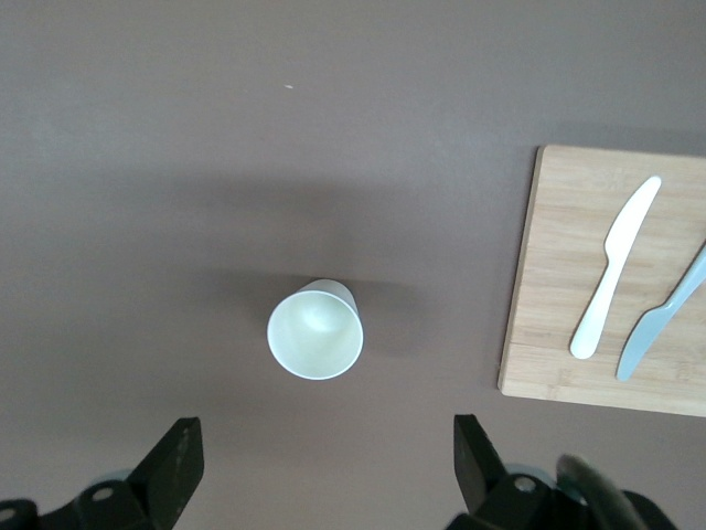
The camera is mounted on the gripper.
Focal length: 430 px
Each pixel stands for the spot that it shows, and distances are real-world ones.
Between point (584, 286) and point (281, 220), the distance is 28.5 centimeters.
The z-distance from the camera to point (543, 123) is 37.5 centimeters.
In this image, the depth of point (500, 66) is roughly 36.7 centimeters.
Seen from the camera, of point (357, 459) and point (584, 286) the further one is point (357, 459).
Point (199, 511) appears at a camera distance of 47.5 centimeters.
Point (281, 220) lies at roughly 40.5 centimeters from the camera.
